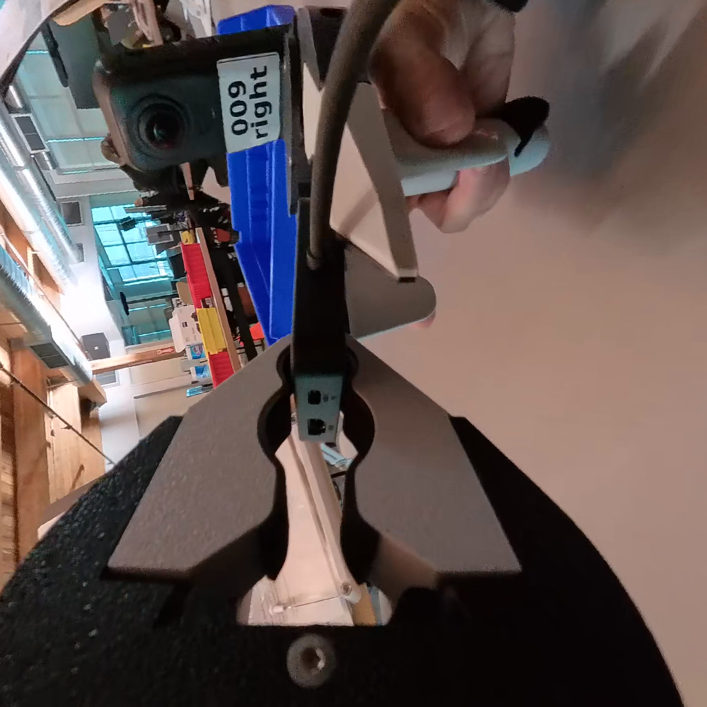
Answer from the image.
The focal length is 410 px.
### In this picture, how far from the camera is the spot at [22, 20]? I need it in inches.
35.2 in from the camera.

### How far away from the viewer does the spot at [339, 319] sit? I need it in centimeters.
It's roughly 10.3 cm from the lens.

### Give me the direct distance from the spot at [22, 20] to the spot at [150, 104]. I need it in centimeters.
115.4 cm or so.

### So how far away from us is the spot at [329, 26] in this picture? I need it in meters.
0.132 m or so.

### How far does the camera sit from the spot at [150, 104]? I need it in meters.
Roughly 0.177 m from the viewpoint.

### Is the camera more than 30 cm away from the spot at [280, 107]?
nope

